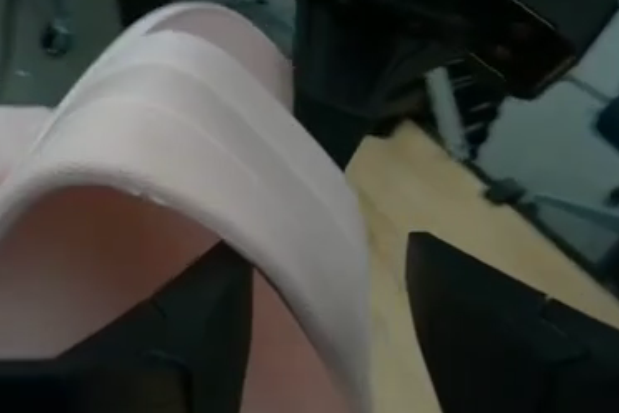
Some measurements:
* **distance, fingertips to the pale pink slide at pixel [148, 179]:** 0.040 m
